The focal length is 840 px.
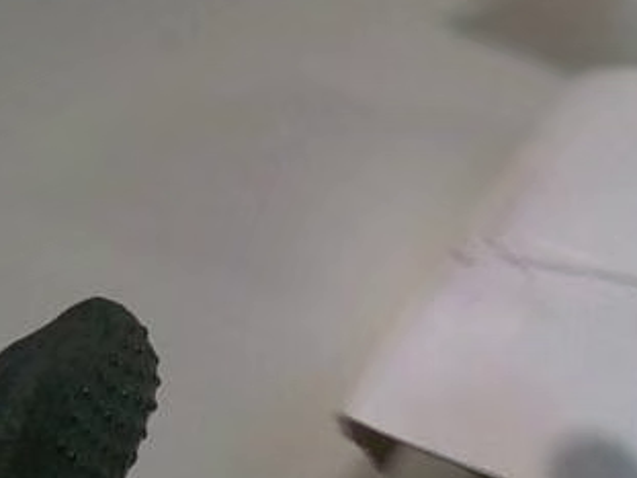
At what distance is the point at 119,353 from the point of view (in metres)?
0.09

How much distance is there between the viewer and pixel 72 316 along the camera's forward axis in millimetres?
90

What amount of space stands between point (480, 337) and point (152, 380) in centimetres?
7.7

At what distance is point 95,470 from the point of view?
0.08 meters

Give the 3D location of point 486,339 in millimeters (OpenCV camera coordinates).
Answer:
(32, 19, 158)

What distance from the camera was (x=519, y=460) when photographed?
136 mm

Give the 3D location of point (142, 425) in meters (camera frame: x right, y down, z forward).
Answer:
(-0.020, 0.022, 0.097)

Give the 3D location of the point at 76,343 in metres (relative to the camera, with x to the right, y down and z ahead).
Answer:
(-0.024, 0.011, 0.084)

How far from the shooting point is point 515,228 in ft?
0.60

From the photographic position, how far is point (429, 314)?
0.546 ft

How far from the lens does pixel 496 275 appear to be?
171 mm

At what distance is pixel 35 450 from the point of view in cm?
7.0

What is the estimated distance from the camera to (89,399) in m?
0.08
